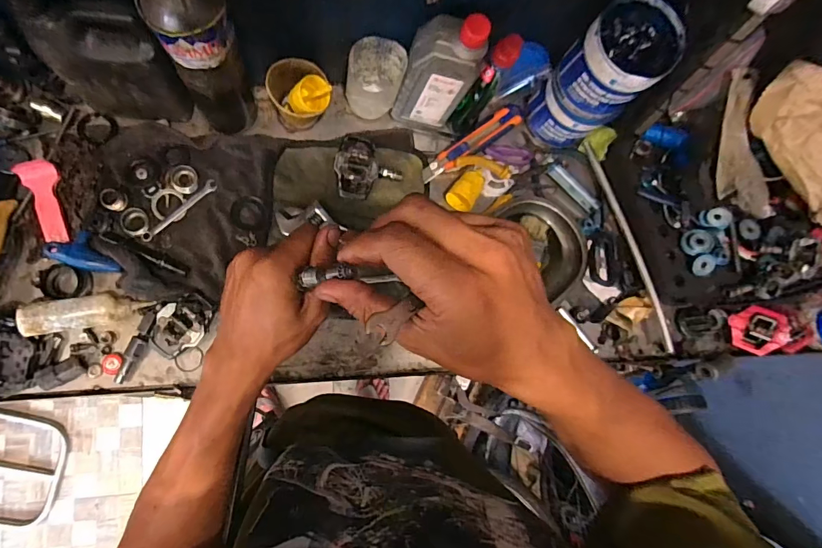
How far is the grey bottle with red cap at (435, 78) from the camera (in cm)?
53.4
